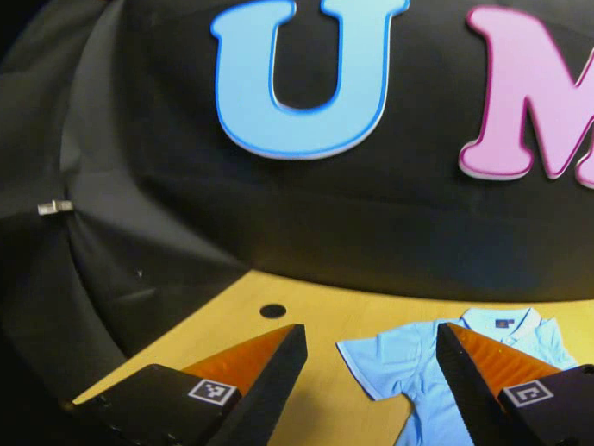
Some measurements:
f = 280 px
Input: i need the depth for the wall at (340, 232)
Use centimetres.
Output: 48.1 centimeters
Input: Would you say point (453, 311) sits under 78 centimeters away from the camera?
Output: yes
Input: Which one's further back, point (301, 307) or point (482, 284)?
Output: point (301, 307)
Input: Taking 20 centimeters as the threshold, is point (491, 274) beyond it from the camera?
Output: yes
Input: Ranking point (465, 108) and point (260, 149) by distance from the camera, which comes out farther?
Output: point (260, 149)
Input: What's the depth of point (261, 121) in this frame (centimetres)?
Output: 42.3 centimeters
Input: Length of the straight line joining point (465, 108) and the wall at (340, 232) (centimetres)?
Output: 31.2 centimeters
